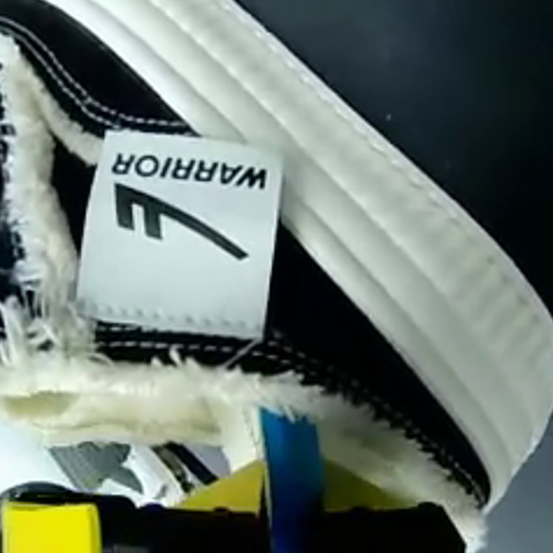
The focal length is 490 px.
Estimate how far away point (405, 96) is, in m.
0.096
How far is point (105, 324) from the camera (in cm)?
8.3
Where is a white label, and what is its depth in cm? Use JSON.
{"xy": [182, 214], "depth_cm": 8.7}
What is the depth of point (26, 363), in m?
0.076
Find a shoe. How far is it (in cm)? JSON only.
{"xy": [407, 340], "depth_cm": 9.1}
